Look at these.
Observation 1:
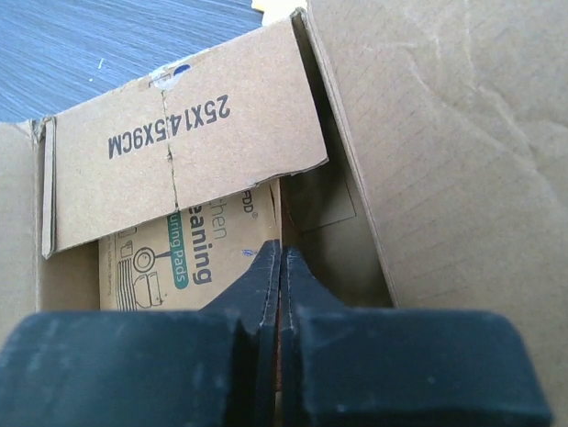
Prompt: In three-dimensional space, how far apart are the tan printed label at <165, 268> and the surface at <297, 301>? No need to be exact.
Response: Roughly 111 millimeters.

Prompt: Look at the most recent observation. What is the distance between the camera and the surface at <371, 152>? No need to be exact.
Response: 128 millimeters.

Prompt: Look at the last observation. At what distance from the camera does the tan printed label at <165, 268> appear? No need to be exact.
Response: That's 179 millimeters.

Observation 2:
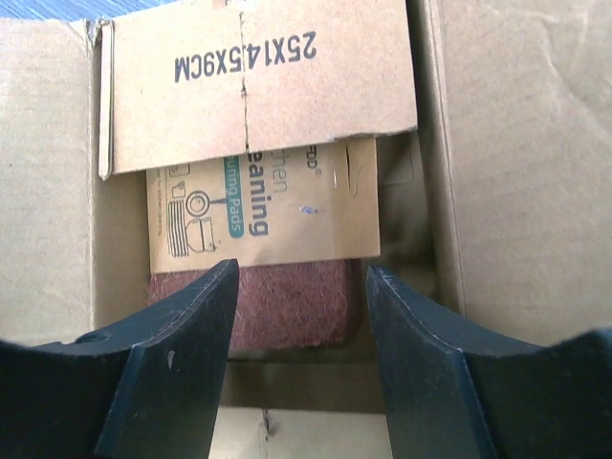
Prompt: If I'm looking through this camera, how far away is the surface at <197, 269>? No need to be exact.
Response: It's about 178 millimeters away.

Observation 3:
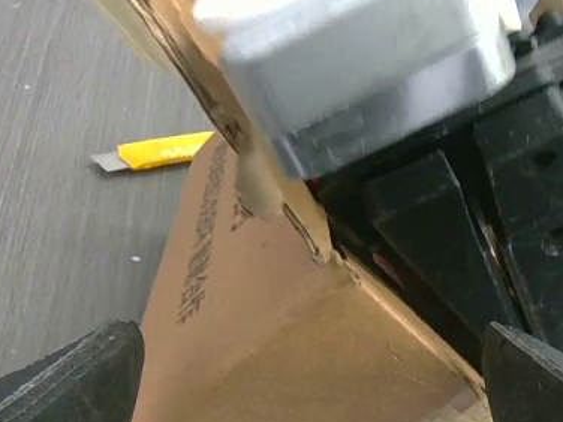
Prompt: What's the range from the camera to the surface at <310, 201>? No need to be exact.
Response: It's about 139 millimeters away.

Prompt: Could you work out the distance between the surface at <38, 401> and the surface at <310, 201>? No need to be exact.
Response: I get 72 millimeters.

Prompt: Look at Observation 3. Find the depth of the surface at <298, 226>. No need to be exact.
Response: It's about 124 millimeters away.

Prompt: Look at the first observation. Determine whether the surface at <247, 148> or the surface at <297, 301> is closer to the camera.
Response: The surface at <297, 301>, by the look of it.

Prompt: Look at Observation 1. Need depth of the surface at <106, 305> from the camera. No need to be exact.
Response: Close to 186 millimeters.

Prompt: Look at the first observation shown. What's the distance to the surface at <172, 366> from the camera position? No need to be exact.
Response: About 31 millimeters.

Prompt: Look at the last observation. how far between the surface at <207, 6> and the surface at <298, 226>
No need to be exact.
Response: Estimated: 48 millimeters.

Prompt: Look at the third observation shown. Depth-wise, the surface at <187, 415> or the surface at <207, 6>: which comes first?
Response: It's the surface at <207, 6>.

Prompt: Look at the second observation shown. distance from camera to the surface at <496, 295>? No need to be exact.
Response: Roughly 114 millimeters from the viewpoint.

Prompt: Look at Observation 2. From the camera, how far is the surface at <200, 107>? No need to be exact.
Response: Somewhere near 152 millimeters.

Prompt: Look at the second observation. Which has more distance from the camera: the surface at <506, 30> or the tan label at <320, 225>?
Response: The tan label at <320, 225> lies farther out.

